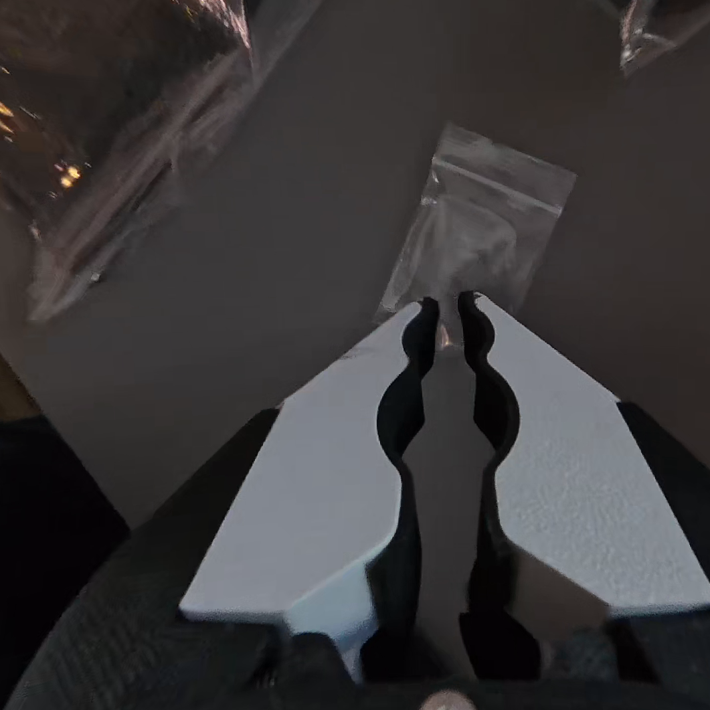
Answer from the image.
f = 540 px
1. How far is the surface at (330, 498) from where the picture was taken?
It's about 8.0cm away.
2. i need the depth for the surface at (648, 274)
I'd estimate 13.2cm.
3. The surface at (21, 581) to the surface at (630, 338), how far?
The distance is about 24.6cm.
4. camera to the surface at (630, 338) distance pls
Maybe 13.7cm.
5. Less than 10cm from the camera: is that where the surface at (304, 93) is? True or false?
False
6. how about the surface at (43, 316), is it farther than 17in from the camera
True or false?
False
